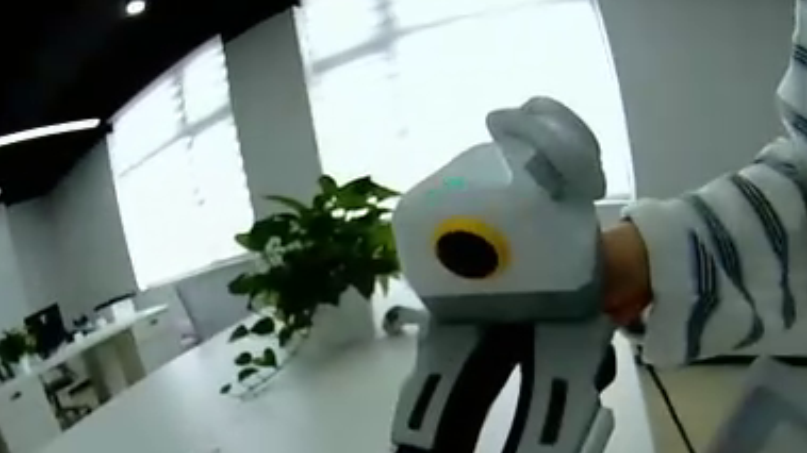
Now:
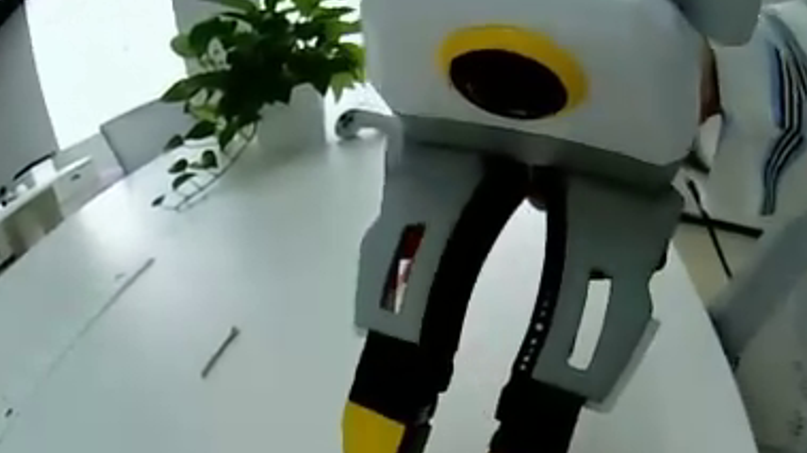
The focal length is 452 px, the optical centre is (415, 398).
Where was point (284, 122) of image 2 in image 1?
[335, 323]
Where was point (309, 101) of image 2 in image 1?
[356, 303]
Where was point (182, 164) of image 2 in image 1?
[246, 357]
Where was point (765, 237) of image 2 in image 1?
[713, 437]
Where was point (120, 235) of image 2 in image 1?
[193, 412]
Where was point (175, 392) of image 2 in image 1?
out of view
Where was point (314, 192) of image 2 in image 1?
[357, 397]
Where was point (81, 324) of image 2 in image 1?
out of view
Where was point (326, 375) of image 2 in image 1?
out of view
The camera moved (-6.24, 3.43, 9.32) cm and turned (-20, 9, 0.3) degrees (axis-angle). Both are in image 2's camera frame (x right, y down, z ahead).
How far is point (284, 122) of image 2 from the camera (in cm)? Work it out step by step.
In image 1: (335, 323)
Lens distortion: too large to triangulate
Estimated depth ≈ 67.8 cm
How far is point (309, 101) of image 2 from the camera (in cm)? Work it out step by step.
In image 1: (356, 303)
Lens distortion: too large to triangulate
Estimated depth ≈ 67.0 cm
